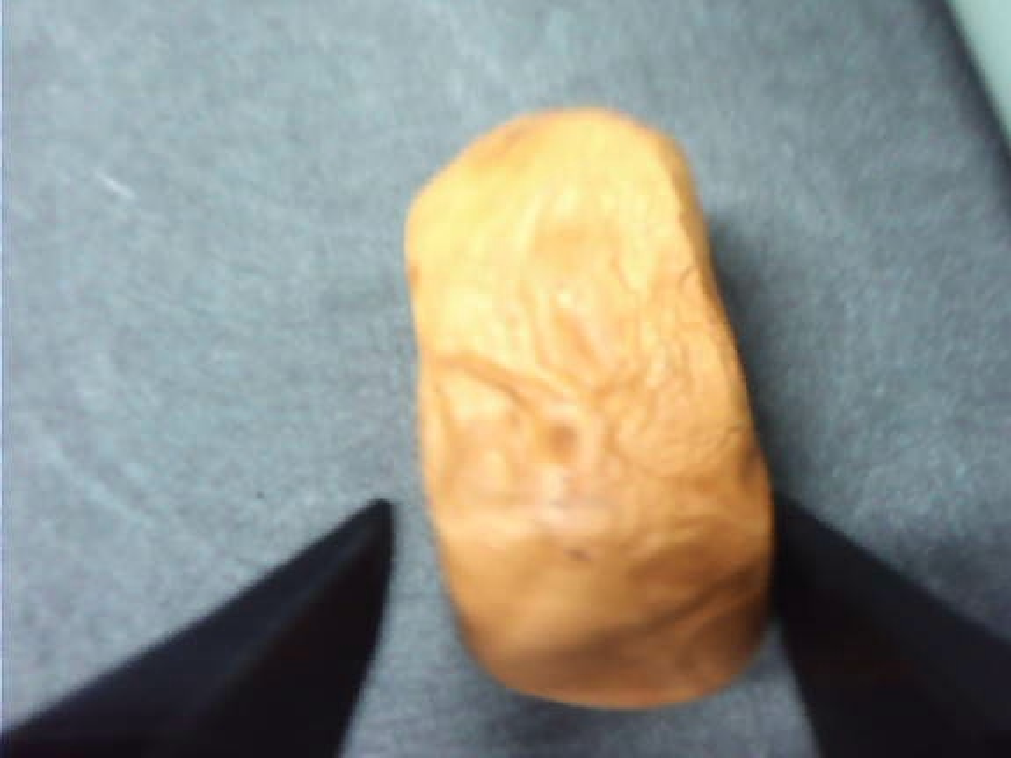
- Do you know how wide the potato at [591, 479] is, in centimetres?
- roughly 4.6 cm
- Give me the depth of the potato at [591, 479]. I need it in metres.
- The camera is 0.103 m from the potato at [591, 479].
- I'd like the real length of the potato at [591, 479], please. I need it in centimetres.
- 8.7 cm, roughly.
